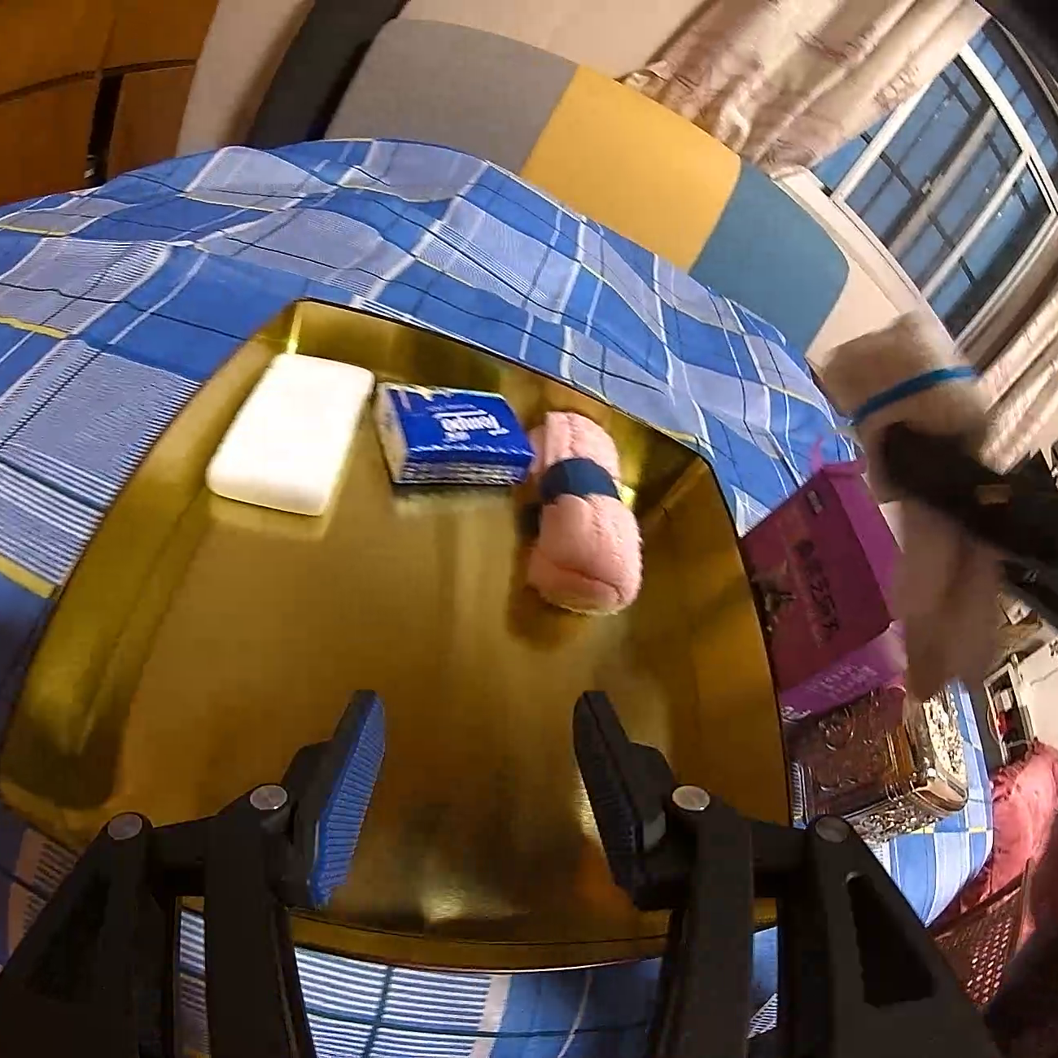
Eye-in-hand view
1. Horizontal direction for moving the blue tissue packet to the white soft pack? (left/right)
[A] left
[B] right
[A]
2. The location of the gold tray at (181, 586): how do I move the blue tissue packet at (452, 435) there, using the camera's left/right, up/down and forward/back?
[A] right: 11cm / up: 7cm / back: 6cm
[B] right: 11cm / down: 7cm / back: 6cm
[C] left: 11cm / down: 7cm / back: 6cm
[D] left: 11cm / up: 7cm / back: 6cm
[C]
